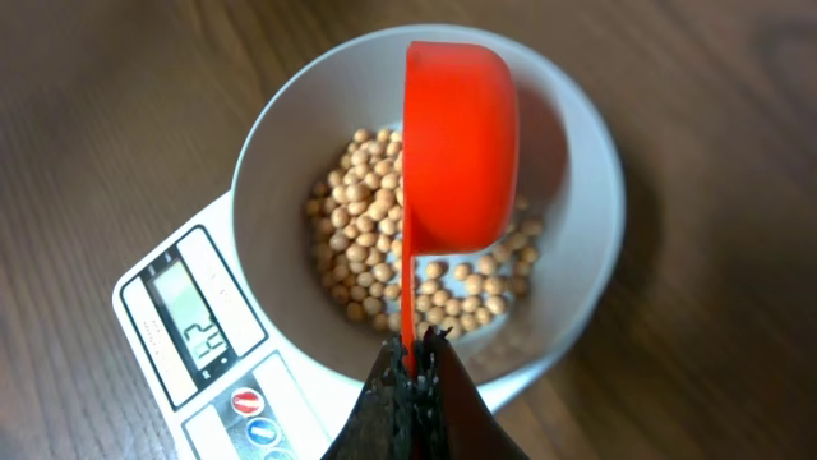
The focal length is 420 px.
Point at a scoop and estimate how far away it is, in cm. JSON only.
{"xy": [461, 115], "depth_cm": 9.9}
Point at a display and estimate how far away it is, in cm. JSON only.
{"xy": [174, 286], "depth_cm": 19.8}
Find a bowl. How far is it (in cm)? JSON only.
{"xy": [341, 96], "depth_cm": 15.6}
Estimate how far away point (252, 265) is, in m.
0.130
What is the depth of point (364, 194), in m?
0.163
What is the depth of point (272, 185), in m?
0.148
